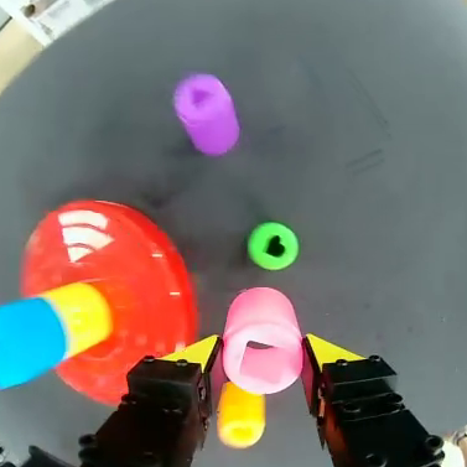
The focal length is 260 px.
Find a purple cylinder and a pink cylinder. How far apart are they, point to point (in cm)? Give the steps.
Purple cylinder: at (202, 98), depth ≈ 13.4 cm
Pink cylinder: at (263, 338), depth ≈ 10.2 cm
Difference in the image plane ≈ 13.0 cm
Depth difference = 13.4 − 10.2 = 3.2 cm
Total distance = √(difference in the image plane² + depth difference²) = √(13.0² + 3.2²) = 13.4 cm
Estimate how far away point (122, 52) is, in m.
0.179
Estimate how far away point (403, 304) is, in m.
0.196
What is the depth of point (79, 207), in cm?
16.3
